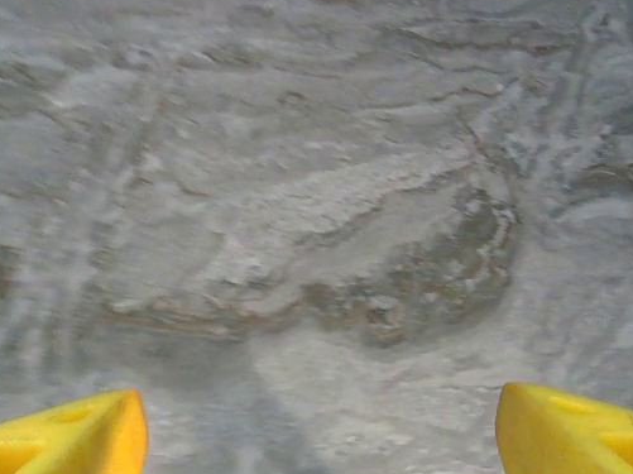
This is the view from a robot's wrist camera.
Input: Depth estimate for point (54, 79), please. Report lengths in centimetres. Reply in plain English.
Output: Point (54, 79) appears at a camera distance of 29.6 cm.
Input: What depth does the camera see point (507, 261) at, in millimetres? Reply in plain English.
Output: Along the camera's viewing axis, point (507, 261) is 242 mm out.
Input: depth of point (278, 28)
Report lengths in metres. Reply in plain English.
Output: Measured from the camera, point (278, 28) is 0.314 m away.
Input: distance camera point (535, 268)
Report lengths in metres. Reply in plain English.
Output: The depth of point (535, 268) is 0.240 m.
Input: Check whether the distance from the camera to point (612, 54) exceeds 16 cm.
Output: Yes.
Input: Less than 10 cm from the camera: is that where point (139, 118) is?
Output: No.
